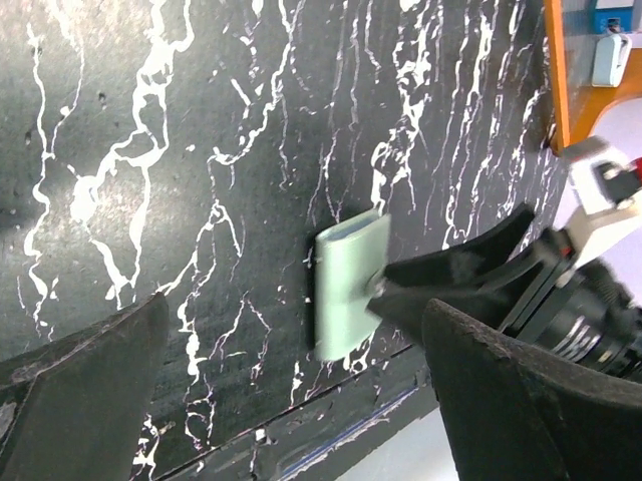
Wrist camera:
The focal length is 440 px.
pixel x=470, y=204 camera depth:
486 millimeters.
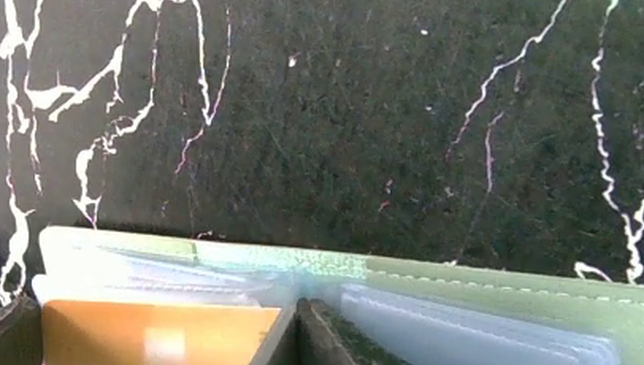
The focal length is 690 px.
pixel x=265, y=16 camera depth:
146 millimeters.
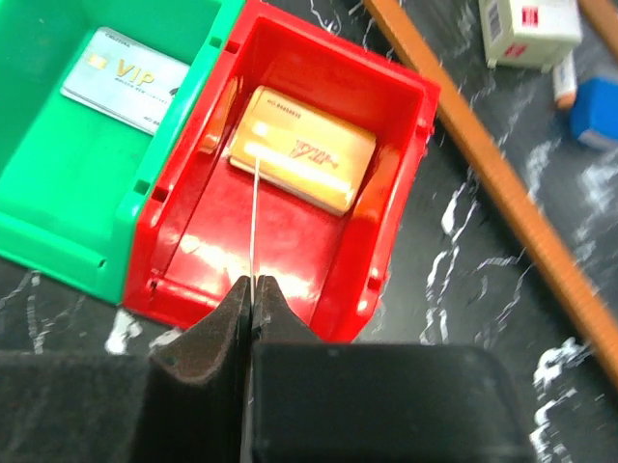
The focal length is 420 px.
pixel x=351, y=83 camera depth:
254 millimeters.
